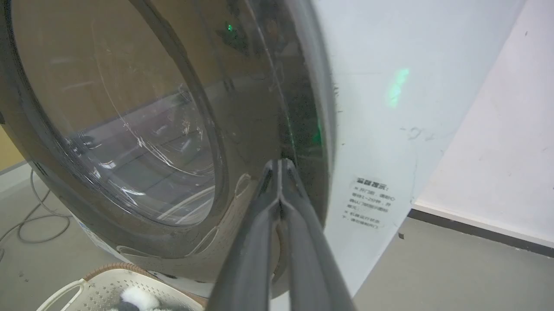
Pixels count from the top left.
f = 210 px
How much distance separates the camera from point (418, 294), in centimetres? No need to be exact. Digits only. 55
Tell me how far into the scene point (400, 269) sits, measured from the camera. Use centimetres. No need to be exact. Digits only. 60
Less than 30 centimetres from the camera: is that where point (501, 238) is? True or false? False
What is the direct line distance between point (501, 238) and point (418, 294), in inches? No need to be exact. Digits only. 17
